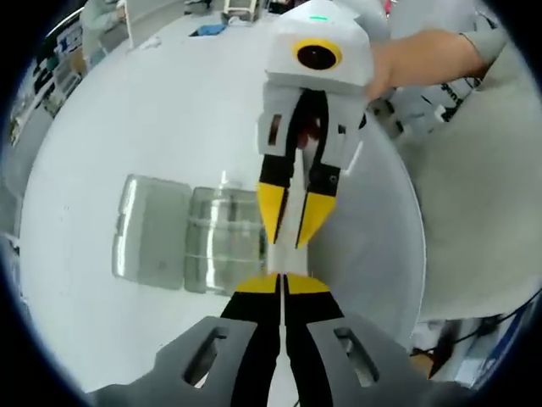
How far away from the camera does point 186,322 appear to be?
0.22m

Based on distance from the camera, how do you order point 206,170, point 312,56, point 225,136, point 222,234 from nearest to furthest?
point 312,56
point 222,234
point 206,170
point 225,136

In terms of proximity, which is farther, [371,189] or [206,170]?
[206,170]

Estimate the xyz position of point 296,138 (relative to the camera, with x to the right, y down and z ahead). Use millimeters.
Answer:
(15, -47, 142)

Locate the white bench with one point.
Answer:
(102, 144)

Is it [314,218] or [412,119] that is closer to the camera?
[314,218]

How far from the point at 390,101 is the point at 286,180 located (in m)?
2.00

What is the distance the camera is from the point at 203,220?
0.29 m

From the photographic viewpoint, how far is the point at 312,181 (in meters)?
0.12

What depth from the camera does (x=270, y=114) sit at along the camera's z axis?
0.423 feet

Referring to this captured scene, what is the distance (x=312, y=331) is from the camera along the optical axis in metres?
0.05

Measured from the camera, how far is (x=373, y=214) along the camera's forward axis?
0.27 meters

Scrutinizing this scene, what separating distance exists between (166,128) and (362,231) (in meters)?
0.46

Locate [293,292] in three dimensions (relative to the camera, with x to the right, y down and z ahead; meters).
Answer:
(0.008, 0.049, 0.082)

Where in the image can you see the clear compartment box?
(190,233)

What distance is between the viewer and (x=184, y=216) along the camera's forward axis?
253 millimetres

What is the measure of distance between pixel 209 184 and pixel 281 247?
0.17 metres

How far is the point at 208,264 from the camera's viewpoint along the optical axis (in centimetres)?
26.6

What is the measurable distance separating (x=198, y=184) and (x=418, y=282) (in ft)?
1.30
